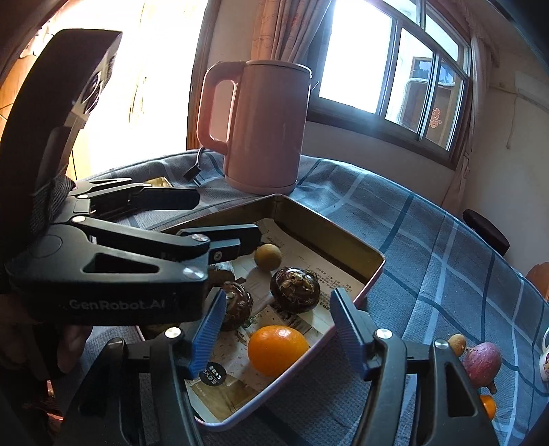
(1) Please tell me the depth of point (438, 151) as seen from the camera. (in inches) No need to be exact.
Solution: roughly 56 in
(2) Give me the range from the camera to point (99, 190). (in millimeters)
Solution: roughly 105 mm
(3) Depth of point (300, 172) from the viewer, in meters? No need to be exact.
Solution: roughly 0.43 m
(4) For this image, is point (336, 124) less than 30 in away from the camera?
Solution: no
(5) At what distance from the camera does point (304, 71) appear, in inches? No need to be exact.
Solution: roughly 10 in
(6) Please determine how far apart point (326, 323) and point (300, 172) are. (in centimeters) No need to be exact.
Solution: roughly 34 cm
